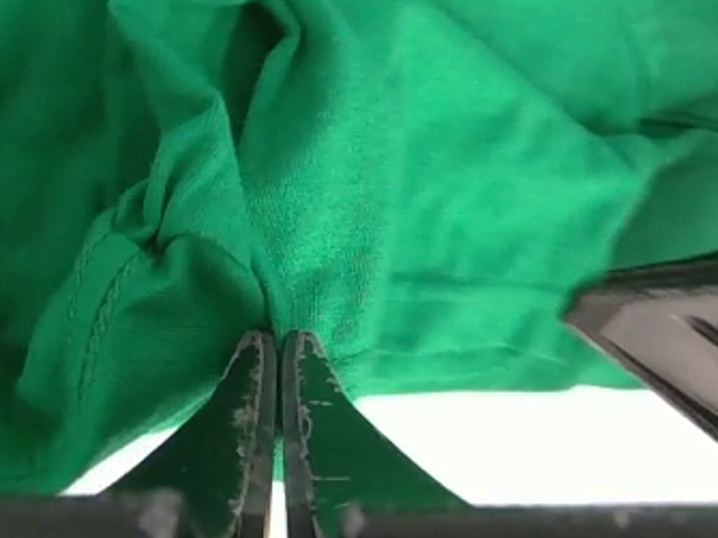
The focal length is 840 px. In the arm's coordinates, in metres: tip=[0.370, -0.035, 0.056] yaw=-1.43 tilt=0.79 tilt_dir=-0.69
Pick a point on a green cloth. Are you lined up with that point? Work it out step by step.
Green cloth: pixel (155, 48)
Going straight down, the gripper lands at: (155, 273)
Error right in the image ~ -0.003 m
Error up in the image ~ 0.050 m
Image right, in the arm's axes = (cos(yaw), sin(yaw)) = (cos(-1.43), sin(-1.43)) = (0.140, -0.990)
Image up, in the arm's axes = (-sin(yaw), cos(yaw)) = (0.990, 0.140)
Move = error right * image right + error up * image up = -0.003 * (0.140, -0.990) + 0.050 * (0.990, 0.140) = (0.049, 0.010) m
Goal = tip + move = (0.370, -0.035) + (0.049, 0.010) = (0.419, -0.025) m
Length of the move = sqrt(0.049**2 + 0.010**2) = 0.050 m
Lined up (within 0.02 m)? 0.050 >= 0.02, so no
